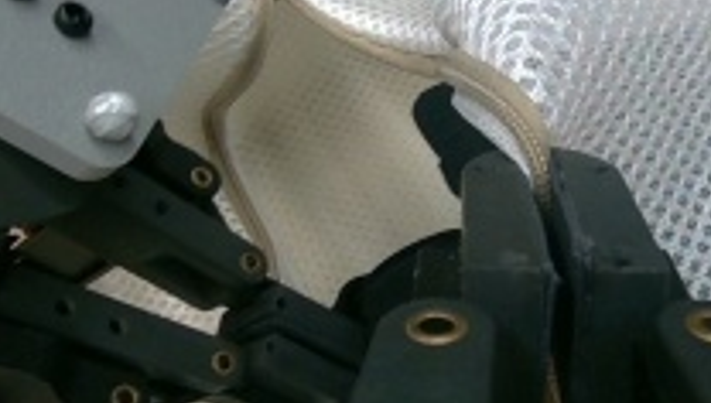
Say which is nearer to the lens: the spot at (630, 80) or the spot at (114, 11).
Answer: the spot at (114, 11)
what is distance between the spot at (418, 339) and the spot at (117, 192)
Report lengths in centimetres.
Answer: 8.0 cm
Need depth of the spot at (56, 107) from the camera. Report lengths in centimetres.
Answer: 7.1 cm
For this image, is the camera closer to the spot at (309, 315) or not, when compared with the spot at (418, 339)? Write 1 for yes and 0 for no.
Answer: 0
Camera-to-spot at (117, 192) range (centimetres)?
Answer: 14.6 cm
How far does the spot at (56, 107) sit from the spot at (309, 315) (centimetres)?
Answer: 11.1 cm
